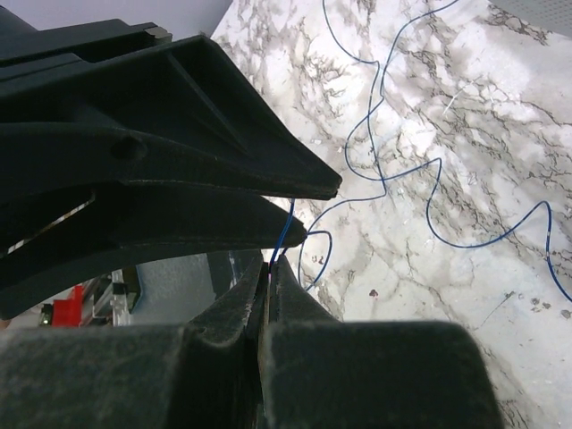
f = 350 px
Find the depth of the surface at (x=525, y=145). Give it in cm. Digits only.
27.4
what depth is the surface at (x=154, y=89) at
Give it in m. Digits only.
0.119
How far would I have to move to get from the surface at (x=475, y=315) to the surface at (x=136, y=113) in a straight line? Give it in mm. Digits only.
284
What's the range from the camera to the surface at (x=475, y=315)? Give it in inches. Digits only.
11.0
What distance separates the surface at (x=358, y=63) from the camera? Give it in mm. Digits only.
420
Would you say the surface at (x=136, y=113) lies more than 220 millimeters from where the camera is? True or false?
false
